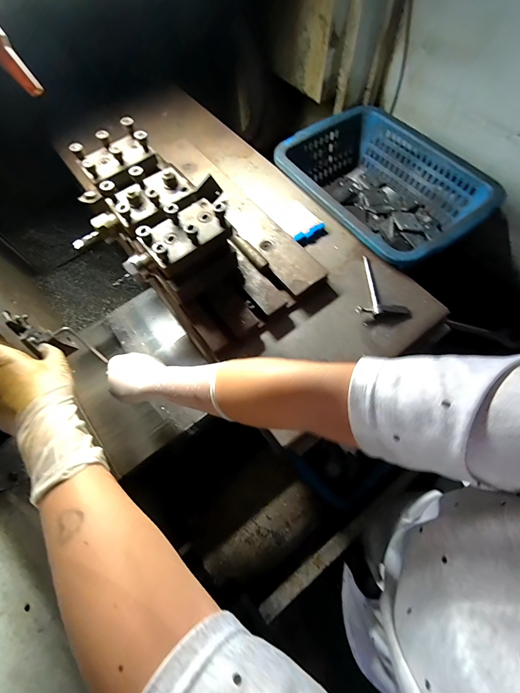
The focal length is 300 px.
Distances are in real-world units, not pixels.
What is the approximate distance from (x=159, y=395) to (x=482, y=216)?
0.541m

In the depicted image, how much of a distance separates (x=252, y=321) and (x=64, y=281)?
0.732 metres

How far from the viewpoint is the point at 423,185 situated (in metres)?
0.582

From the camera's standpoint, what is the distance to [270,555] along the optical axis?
604mm

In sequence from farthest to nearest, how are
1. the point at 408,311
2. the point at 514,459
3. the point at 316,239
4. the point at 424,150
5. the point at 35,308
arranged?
the point at 35,308, the point at 424,150, the point at 316,239, the point at 408,311, the point at 514,459

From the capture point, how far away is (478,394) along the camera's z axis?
170 millimetres

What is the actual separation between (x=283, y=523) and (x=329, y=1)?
1.004 m

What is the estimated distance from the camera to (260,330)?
422 millimetres

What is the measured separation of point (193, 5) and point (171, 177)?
52.8 cm

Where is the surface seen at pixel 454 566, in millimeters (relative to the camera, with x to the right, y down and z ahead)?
(134, 152, 210)

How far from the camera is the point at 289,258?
44.4 cm

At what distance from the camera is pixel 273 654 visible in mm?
170

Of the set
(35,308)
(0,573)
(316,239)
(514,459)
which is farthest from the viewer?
(35,308)

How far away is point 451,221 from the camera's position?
569 millimetres

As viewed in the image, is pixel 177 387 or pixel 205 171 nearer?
pixel 177 387

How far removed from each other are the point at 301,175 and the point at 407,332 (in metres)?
0.320

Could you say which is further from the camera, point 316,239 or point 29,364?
point 316,239

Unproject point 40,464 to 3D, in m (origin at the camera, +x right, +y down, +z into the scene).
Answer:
(-0.171, 0.092, 0.235)

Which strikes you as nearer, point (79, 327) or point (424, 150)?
point (424, 150)

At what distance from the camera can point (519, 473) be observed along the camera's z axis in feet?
0.524

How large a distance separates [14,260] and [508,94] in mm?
1112

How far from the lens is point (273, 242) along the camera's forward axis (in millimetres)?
459

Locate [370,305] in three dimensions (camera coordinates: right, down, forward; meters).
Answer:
(0.157, -0.059, 0.430)
